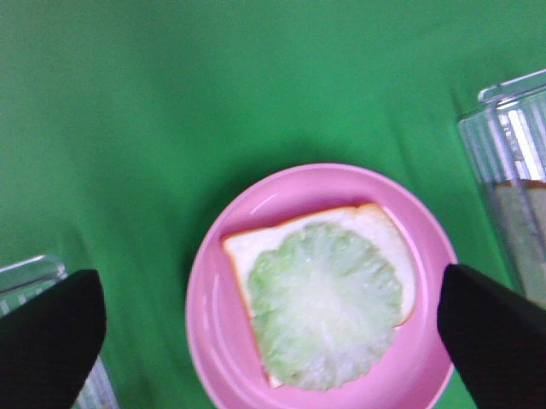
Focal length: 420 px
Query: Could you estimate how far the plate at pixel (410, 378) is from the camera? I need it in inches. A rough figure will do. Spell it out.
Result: Thirteen inches
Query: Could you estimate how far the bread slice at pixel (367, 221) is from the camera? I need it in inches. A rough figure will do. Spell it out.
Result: Twelve inches
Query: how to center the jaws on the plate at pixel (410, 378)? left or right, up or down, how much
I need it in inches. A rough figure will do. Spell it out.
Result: Four inches right, seven inches down
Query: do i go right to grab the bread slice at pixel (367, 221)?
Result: Yes
